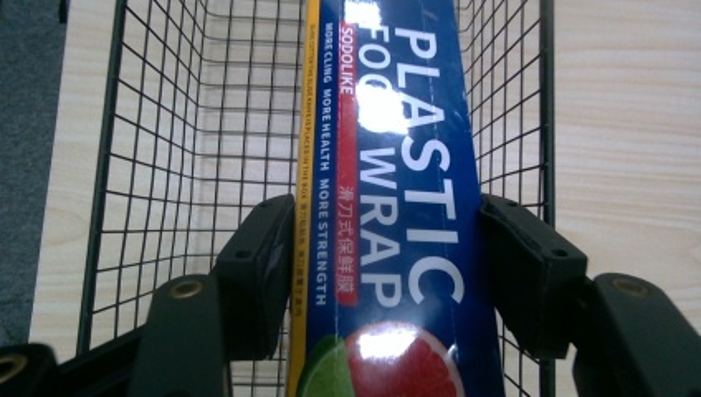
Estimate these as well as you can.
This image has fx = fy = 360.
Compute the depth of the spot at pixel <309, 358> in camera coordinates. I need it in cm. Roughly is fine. 7 centimetres.
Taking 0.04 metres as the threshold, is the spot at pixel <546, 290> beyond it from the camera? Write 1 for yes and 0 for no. 1
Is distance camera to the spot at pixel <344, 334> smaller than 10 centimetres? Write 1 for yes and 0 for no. 1
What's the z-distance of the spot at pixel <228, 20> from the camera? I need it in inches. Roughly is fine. 8 inches.
